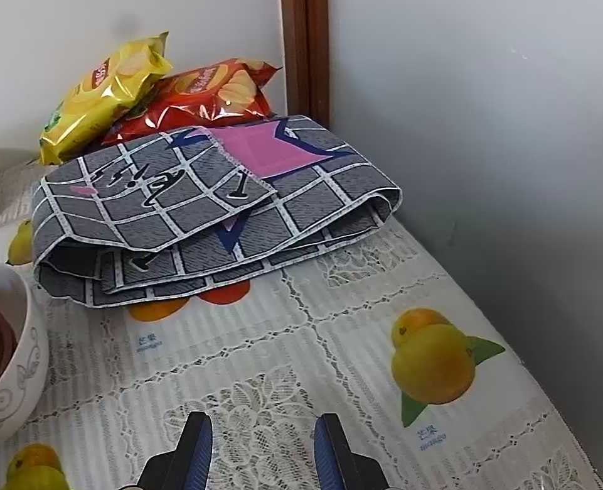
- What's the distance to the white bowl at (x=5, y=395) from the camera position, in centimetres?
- Around 13.1 cm.
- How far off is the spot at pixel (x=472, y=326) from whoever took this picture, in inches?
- Somewhere near 9.0 in.
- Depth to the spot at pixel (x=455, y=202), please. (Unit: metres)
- It's about 0.404 m away.
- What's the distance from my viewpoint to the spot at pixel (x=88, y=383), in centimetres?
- Close to 19.2 cm.
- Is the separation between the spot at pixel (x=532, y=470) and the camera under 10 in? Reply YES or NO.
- YES
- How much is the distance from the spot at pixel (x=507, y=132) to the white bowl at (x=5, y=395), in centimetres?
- approx 41.1 cm
